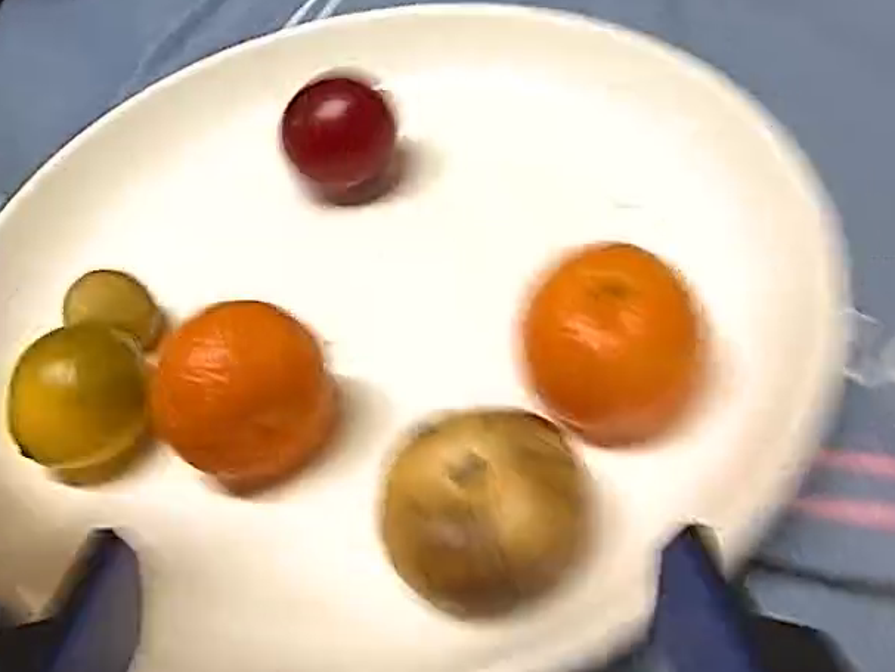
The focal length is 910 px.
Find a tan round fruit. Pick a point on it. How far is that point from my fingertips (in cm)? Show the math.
Where the fingertips would meet: at (413, 561), depth ≈ 12.9 cm
Tan round fruit: at (488, 495), depth ≈ 17.8 cm
Forward = object depth − fingertip depth = 17.8 − 12.9 = 4.9 cm
Right of the fingertips ≈ 1.5 cm
Down from the fingertips ≈ 0.0 cm
Total distance = √(forward² + right² + down²) = √(4.9² + 1.5² + 0.0²) = 5.1 cm
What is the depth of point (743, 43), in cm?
32.7
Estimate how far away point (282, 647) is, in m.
0.194
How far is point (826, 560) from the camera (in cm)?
18.7
